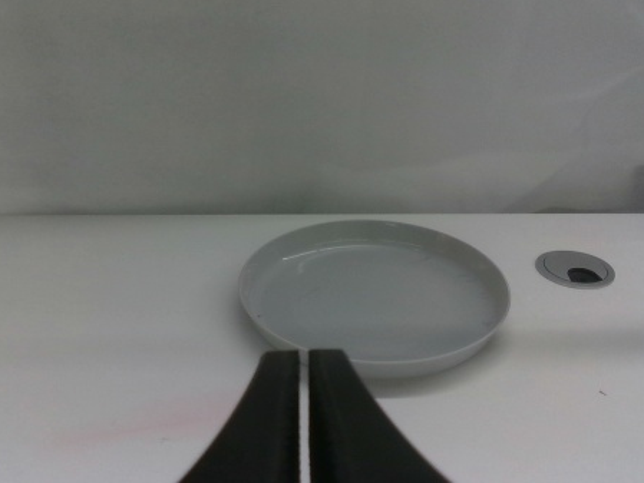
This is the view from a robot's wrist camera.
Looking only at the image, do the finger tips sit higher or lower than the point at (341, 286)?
Lower
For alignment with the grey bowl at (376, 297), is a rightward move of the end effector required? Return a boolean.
True
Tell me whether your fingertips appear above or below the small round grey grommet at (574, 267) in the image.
Below
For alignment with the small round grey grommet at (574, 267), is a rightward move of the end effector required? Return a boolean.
True
